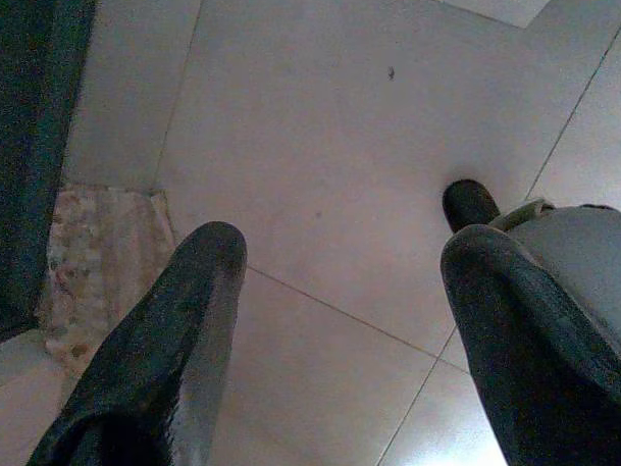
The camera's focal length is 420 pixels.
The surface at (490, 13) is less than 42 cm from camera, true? No.
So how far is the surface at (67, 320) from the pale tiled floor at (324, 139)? 57.1 cm.
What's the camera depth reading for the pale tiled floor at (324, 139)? 62.8 cm.
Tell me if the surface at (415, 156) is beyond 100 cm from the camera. No.
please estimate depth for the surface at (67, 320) 76.5 cm.
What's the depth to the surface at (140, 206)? 71.0 cm.
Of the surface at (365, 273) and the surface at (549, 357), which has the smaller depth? The surface at (549, 357).
